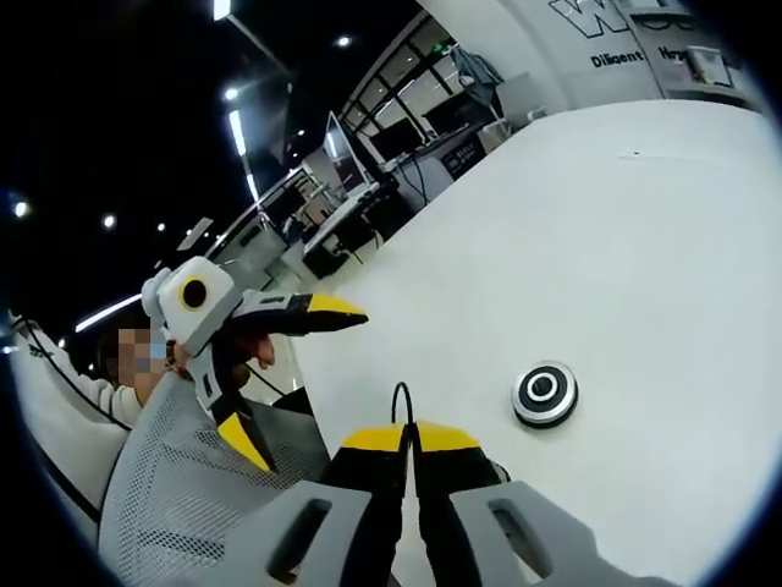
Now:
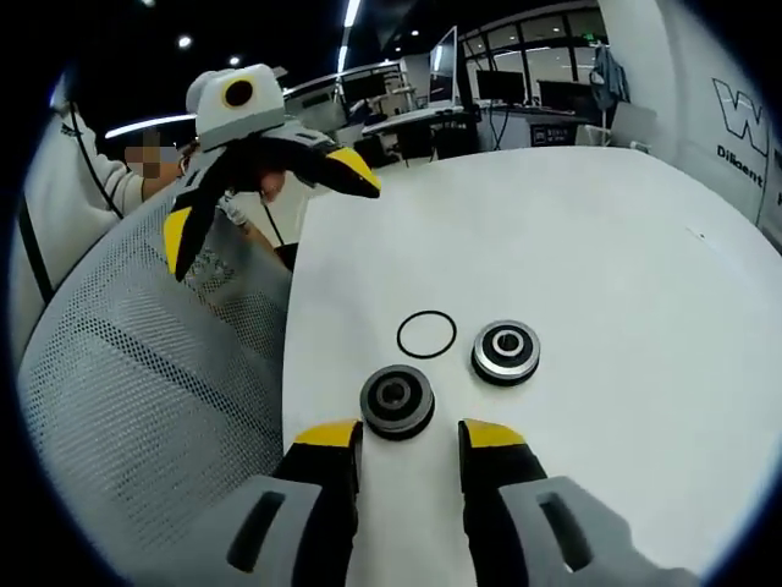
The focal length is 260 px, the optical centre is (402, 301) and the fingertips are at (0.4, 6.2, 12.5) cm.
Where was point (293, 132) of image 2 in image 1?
[257, 301]
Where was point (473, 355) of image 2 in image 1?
[516, 412]
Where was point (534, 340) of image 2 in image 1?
[564, 369]
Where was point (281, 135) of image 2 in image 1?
[249, 308]
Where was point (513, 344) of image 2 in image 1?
[547, 385]
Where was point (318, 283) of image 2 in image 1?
[341, 413]
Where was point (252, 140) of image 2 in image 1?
[227, 324]
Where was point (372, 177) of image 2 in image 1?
[356, 309]
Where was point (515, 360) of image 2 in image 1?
[555, 399]
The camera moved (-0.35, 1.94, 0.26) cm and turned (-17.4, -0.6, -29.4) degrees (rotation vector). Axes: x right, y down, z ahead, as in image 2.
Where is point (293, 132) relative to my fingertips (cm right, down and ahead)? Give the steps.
Match in image 1: (257, 301)
Lens distortion: too large to triangulate
Depth by eye ≈ 16.3 cm
Right of the camera ≈ -8.7 cm
Down from the camera ≈ -13.5 cm
Offset = (right, down, depth) - fingertips = (-8.7, -13.5, 16.3) - (0.4, 6.2, 12.5) = (-9.1, -19.7, 3.8) cm
Between the fingers? no
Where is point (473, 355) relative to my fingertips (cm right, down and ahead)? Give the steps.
Match in image 1: (516, 412)
Lens distortion: too large to triangulate
Depth by eye ≈ 15.4 cm
Right of the camera ≈ 4.4 cm
Down from the camera ≈ 3.3 cm
Offset = (right, down, depth) - fingertips = (4.4, 3.3, 15.4) - (0.4, 6.2, 12.5) = (4.0, -2.9, 2.9) cm
Between the fingers? no
